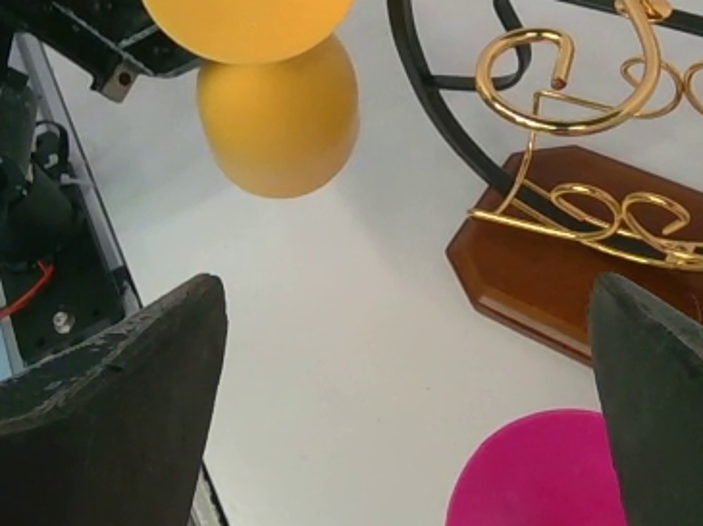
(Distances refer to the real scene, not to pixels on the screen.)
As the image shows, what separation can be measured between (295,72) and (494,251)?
21.2 centimetres

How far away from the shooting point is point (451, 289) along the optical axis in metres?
0.48

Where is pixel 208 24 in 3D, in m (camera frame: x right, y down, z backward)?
(-0.047, -0.079, -0.248)

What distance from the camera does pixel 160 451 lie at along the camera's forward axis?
11.5 cm

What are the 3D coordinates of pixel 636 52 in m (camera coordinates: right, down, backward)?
(0.216, -0.158, -0.542)

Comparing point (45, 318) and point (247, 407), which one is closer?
point (247, 407)

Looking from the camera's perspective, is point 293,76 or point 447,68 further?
point 447,68

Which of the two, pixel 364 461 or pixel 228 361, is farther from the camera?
pixel 228 361

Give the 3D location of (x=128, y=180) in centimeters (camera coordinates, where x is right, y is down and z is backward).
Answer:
(-17.0, -6.4, -58.8)

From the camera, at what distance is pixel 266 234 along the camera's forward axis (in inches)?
20.99

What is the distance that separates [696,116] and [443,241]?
0.20 metres

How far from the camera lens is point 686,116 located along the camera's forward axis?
1.658 feet

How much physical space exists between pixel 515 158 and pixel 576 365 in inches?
5.88

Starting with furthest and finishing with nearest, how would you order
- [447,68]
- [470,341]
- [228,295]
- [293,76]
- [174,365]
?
[447,68] → [228,295] → [470,341] → [293,76] → [174,365]

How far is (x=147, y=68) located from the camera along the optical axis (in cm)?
32.8

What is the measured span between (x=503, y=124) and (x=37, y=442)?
1.620ft

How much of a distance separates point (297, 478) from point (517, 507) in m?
0.19

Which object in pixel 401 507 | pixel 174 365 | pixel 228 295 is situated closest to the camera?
pixel 174 365

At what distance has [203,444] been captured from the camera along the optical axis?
0.454 feet

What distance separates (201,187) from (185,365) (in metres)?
0.46

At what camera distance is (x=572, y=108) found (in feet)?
1.74

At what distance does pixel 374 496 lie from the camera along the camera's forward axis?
426 mm

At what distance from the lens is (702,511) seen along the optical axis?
0.303 feet
